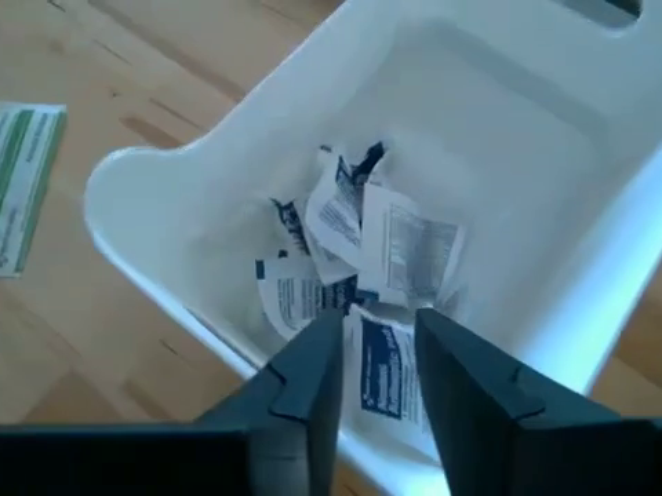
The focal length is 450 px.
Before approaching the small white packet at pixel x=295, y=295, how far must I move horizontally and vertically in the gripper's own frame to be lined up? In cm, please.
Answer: Move 3.0 cm to the left and 2.6 cm down.
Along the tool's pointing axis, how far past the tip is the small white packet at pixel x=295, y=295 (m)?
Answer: Approximately 0.068 m.
